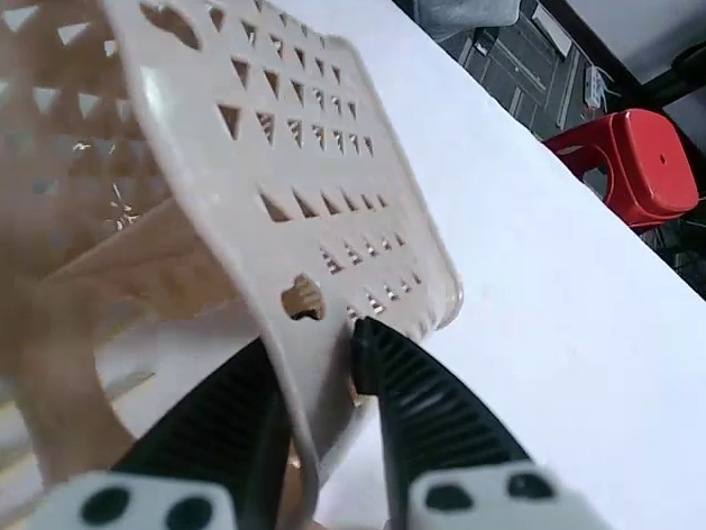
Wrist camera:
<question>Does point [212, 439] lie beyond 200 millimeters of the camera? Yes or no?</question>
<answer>No.</answer>
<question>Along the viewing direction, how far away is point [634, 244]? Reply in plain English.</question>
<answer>It's 427 millimeters away.</answer>
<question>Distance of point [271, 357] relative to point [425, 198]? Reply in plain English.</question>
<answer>Around 229 millimeters.</answer>
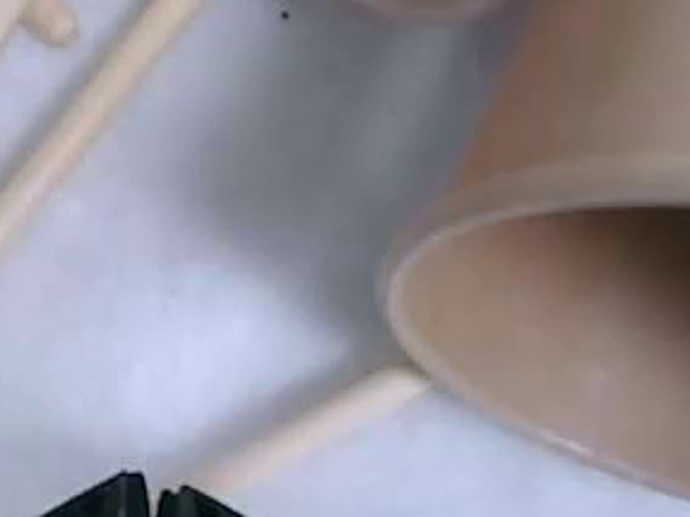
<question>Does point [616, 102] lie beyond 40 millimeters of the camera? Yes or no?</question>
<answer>Yes.</answer>
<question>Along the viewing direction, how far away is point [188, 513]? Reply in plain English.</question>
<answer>It's 121 millimeters away.</answer>
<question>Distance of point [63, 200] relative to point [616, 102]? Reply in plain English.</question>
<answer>Around 77 millimeters.</answer>
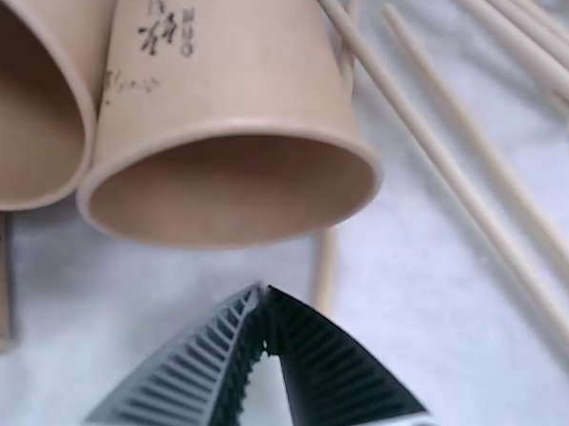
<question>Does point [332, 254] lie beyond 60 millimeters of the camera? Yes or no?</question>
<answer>Yes.</answer>
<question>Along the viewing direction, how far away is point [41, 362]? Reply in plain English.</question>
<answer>It's 158 millimeters away.</answer>
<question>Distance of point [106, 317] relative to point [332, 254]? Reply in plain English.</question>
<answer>Around 84 millimeters.</answer>
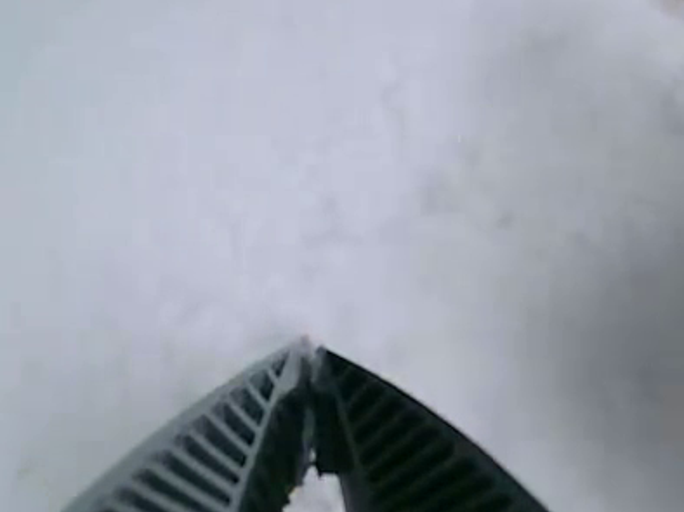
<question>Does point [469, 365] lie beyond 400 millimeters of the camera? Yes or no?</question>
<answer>No.</answer>
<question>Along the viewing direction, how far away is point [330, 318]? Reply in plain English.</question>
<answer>It's 221 millimeters away.</answer>
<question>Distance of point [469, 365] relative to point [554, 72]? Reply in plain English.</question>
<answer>Around 92 millimeters.</answer>
